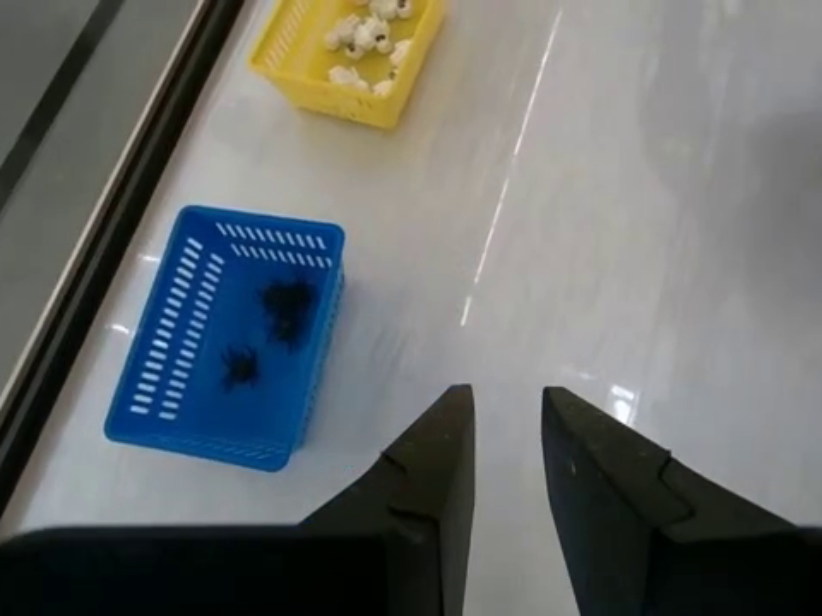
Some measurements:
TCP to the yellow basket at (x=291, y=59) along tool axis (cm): 37.3
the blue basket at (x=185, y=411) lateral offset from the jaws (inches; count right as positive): -7.7
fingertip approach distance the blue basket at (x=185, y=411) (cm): 23.1
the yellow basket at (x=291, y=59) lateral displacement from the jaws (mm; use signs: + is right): -141
